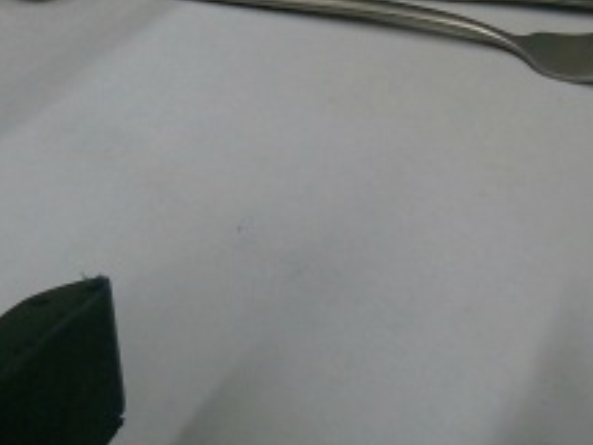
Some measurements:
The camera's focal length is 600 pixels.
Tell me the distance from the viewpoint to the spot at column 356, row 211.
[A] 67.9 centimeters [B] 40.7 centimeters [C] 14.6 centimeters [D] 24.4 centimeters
[C] 14.6 centimeters
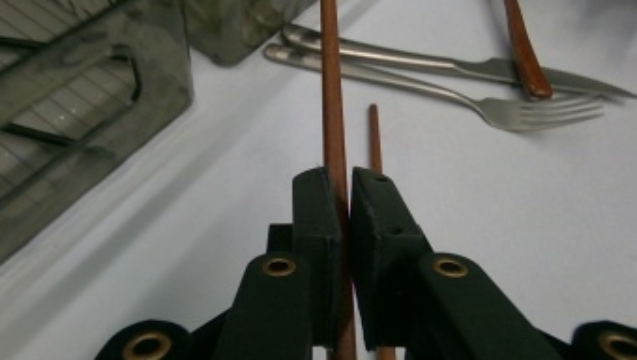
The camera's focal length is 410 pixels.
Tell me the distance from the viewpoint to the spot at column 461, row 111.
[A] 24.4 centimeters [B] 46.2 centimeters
[A] 24.4 centimeters
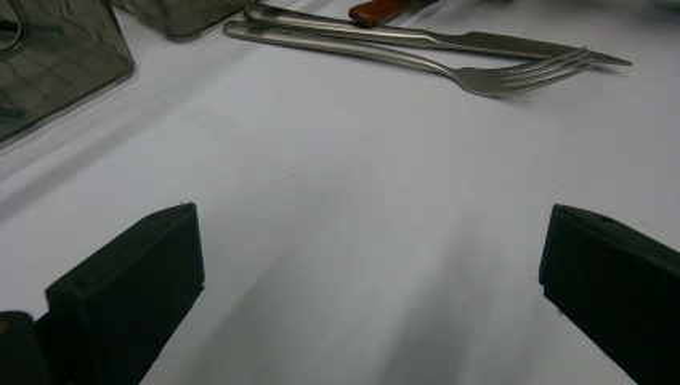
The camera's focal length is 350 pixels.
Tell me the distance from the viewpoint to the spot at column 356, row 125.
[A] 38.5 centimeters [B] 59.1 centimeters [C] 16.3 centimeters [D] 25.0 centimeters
[C] 16.3 centimeters
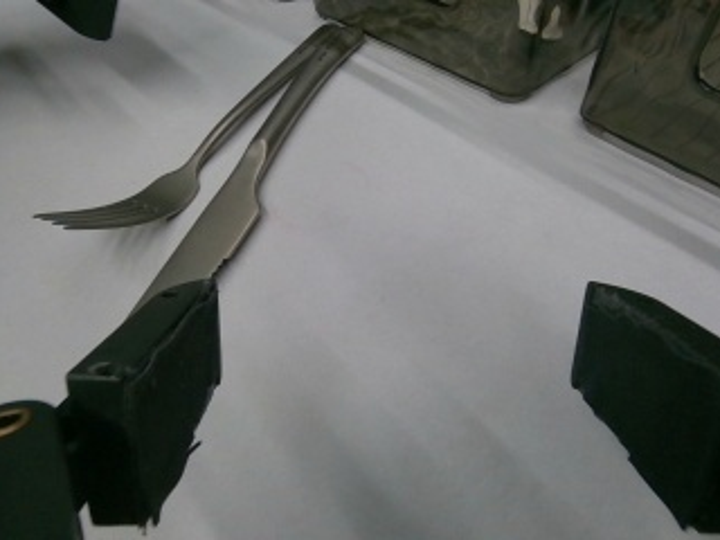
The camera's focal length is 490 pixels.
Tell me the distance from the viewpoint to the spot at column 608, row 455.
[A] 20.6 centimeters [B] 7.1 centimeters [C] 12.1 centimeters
[C] 12.1 centimeters
